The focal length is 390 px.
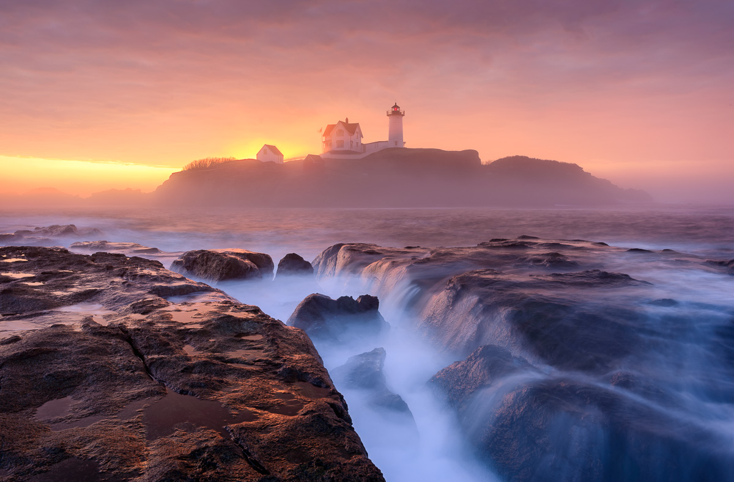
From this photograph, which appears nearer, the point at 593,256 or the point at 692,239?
the point at 593,256

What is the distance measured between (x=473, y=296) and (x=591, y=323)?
142 centimetres

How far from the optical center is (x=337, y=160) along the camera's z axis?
63.8m

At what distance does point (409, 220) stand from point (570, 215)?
18913mm

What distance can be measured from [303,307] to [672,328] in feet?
14.9

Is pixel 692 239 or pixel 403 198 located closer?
pixel 692 239

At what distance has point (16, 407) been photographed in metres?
1.98

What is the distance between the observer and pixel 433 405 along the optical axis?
4172 millimetres

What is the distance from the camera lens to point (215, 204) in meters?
67.6

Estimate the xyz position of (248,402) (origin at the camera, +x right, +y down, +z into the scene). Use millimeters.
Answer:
(-675, 916, 2191)

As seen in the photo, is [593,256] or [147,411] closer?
[147,411]

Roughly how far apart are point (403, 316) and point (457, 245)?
16.2 metres

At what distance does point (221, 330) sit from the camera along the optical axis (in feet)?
10.4

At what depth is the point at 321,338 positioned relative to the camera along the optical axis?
5.46 m

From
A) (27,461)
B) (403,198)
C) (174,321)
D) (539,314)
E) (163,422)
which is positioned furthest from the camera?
(403,198)

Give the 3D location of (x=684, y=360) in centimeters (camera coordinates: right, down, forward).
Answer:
(311, 117, 378)

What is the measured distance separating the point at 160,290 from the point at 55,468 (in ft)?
9.53

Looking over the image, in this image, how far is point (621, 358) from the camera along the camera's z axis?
12.4 feet

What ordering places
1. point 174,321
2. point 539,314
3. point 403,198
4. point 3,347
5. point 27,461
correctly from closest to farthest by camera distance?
point 27,461 → point 3,347 → point 174,321 → point 539,314 → point 403,198

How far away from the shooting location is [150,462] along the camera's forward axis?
1635 mm

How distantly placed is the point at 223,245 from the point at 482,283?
63.3ft

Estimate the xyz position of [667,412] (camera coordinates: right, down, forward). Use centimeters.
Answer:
(238, 136, 306)

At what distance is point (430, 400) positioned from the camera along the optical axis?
426 centimetres
